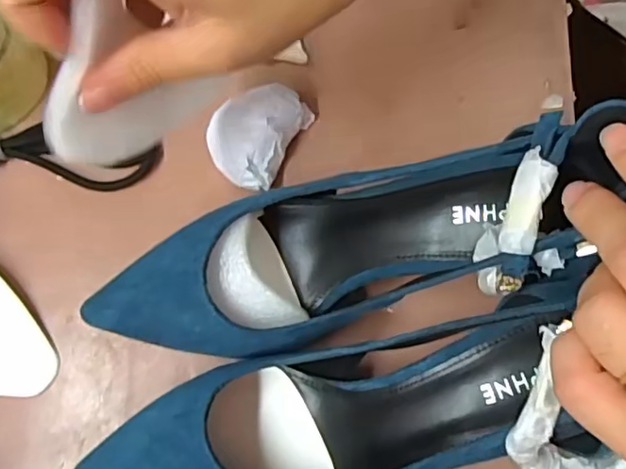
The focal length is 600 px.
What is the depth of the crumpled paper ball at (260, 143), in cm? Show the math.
Edge pixels: (285, 85), (225, 178)
Actual size ≈ 6.0 cm
Apparent size = √((285 − 225)² + (178 − 85)²) = 111 px
Distance = focal length × actual size ÷ apparent size = 600 × 6.0 ÷ 111 = 32.4 cm
